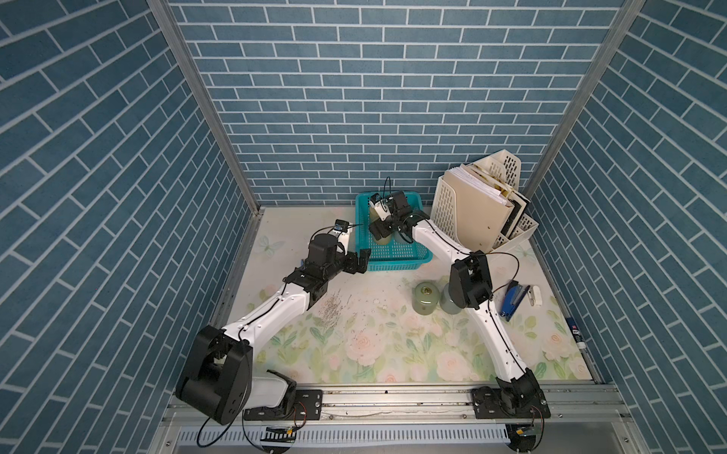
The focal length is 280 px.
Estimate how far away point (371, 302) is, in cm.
95.0
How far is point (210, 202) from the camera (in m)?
0.950
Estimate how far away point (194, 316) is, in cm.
86.8
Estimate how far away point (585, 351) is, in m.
0.897
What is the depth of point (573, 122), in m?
0.943
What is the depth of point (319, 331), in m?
0.886
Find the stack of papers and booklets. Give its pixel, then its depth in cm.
(480, 181), 88.6 cm
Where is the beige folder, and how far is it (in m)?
(482, 219), 0.852 m
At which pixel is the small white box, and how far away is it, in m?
(537, 298), 0.934 m
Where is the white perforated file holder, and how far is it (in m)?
(504, 164), 1.081 m
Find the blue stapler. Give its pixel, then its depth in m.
(516, 292), 0.954 m
